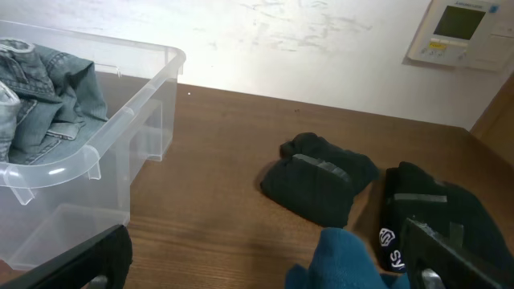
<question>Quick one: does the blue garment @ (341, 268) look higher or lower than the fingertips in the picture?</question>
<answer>Lower.</answer>
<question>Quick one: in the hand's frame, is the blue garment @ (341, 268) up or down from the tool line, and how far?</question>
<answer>Down by 6.1 cm.</answer>
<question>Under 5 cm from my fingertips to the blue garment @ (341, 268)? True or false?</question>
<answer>False.</answer>
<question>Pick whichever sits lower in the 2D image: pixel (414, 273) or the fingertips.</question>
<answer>Pixel (414, 273).</answer>
